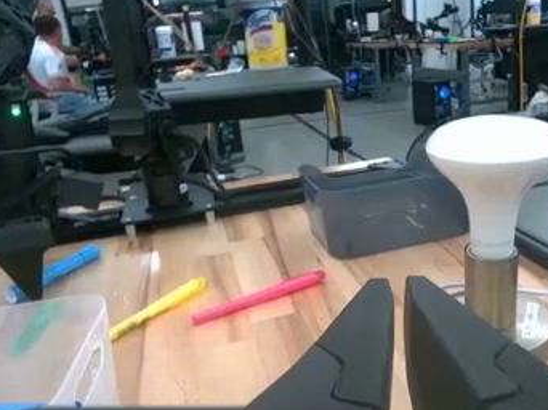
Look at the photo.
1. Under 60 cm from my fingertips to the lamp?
Yes.
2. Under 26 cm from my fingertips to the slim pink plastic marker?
No.
